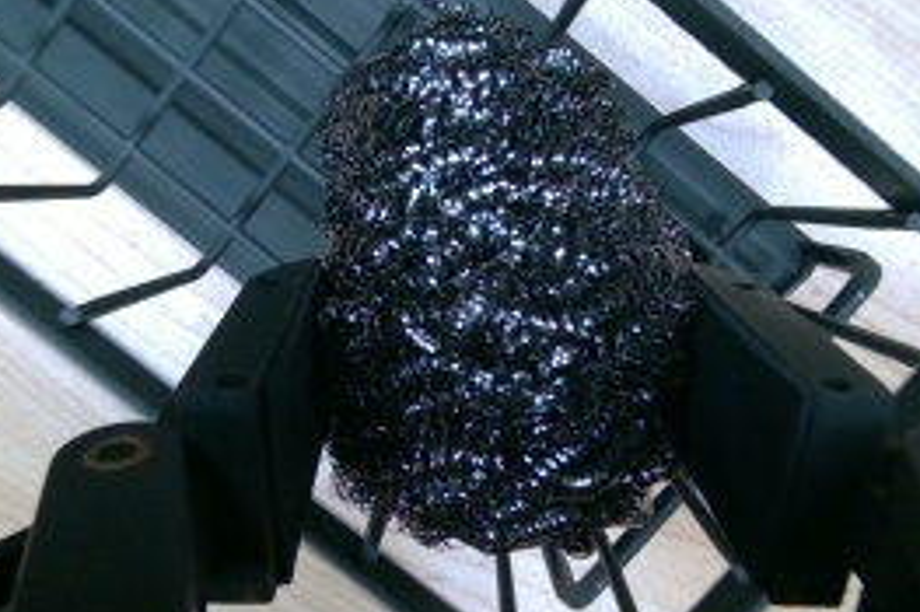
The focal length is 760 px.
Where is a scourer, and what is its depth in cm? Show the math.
Position in the image: (512, 302)
Edge pixels: (504, 547), (514, 23)
Apparent size = sqrt((514 - 504)**2 + (547 - 23)**2) = 524 px
Physical size ~ 5.4 cm
Distance from the camera = focal length * physical size / apparent size = 760 * 5.4 / 524 = 7.8 cm
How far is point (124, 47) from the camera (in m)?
0.180
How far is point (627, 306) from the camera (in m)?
0.075
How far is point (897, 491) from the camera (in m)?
0.066
